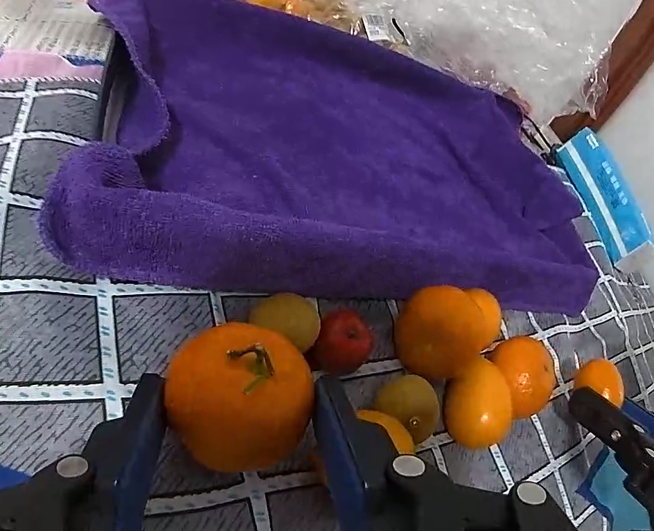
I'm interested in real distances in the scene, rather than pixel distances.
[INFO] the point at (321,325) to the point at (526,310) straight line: 16.6 centimeters.
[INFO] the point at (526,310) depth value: 25.7 centimeters.
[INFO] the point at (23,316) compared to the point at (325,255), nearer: The point at (23,316).
